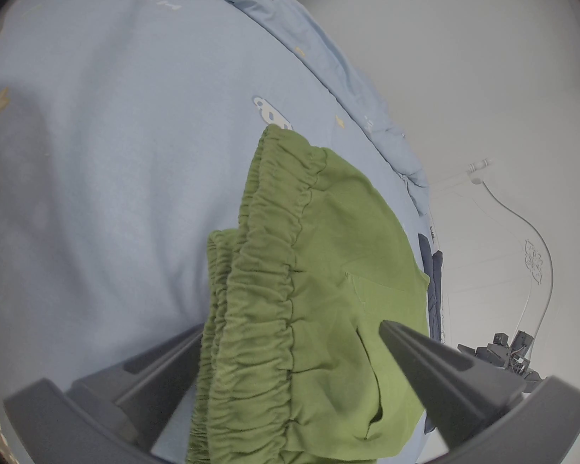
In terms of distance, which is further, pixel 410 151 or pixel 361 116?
pixel 410 151

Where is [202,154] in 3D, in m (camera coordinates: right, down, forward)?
(-0.052, -0.046, 0.098)

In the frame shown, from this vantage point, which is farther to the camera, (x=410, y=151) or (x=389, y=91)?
(x=389, y=91)

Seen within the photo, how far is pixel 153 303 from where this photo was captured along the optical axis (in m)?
0.06

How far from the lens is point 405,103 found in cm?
104.0

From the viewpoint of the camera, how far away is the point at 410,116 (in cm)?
112.0

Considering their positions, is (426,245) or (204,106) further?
(426,245)

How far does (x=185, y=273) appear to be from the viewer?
2.98 inches

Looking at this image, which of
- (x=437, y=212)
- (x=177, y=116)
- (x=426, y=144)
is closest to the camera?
(x=177, y=116)

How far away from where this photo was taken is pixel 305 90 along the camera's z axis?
236 millimetres

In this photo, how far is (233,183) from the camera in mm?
109

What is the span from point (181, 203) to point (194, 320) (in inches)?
2.20

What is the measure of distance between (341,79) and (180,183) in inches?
18.35

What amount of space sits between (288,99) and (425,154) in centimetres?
154.9

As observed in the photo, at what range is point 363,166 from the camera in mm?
303

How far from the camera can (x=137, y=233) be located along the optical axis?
0.07 m

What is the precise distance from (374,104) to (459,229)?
0.90 m

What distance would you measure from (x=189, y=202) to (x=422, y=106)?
165.2 cm

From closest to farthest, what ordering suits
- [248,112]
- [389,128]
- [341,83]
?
[248,112] → [341,83] → [389,128]

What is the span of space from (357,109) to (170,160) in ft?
1.50

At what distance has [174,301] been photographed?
0.226 feet

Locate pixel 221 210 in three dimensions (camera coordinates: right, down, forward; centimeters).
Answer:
(-3.8, -1.2, 9.8)

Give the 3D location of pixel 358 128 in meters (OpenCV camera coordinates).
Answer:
(0.164, -0.252, 0.391)
